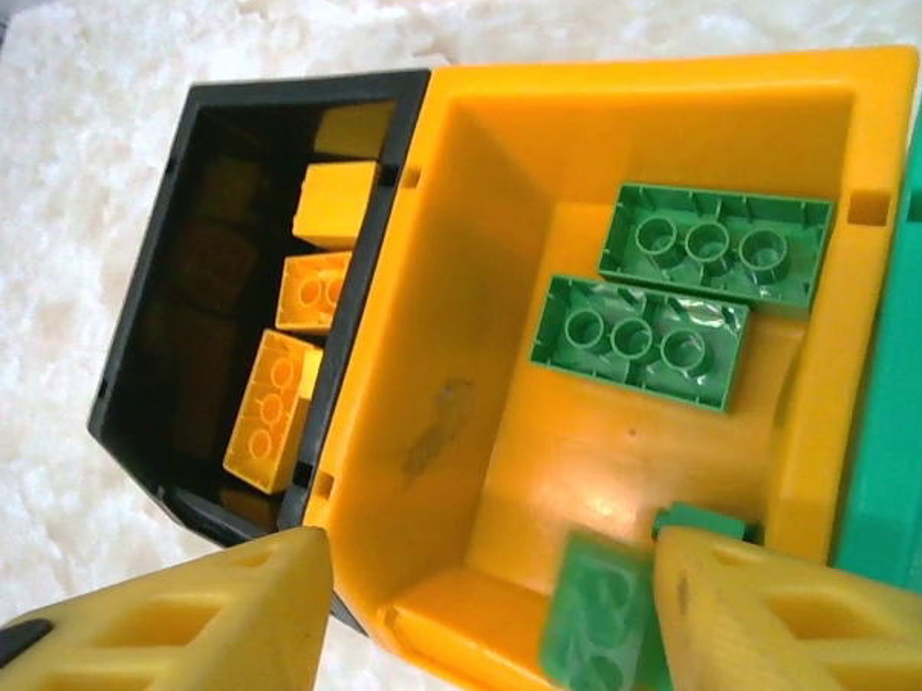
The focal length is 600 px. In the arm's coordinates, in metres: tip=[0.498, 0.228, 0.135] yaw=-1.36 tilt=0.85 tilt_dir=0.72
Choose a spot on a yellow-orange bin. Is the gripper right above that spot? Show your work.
Yellow-orange bin: at (642, 80)
Spot straight below the gripper: (667, 523)
Offset right in the picture ~ 0.020 m (as if seen from straight overhead; perspective puts the point's pixel left of the landing spot)
Offset up in the picture ~ 0.105 m
Picture right, in the arm's axes = (cos(yaw), sin(yaw)) = (cos(-1.36), sin(-1.36)) = (0.209, -0.978)
Picture up, in the arm's axes = (-sin(yaw), cos(yaw)) = (0.978, 0.209)
Move = offset right * picture right + offset up * picture up = 0.020 * (0.209, -0.978) + 0.105 * (0.978, 0.209) = (0.107, 0.002) m
New position = tip + move = (0.498, 0.228) + (0.107, 0.002) = (0.605, 0.230) m
Length of the move = sqrt(0.107**2 + 0.002**2) = 0.107 m
Lined up (within 0.02 m)? 0.107 >= 0.02, so no
